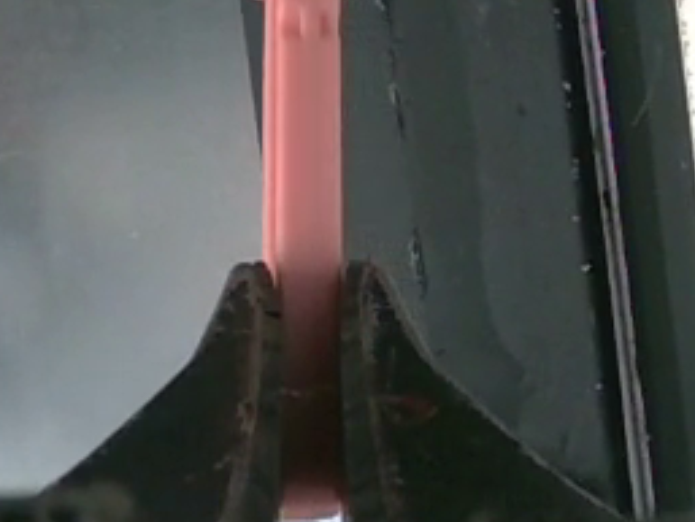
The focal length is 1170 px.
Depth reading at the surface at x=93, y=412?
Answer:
21.0 inches.
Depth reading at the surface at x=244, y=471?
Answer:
3.4 inches.
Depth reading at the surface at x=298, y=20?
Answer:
5.6 inches.
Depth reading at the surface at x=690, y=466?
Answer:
13.1 inches.
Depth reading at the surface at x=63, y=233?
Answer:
20.6 inches.
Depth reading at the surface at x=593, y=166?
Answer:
13.3 inches.
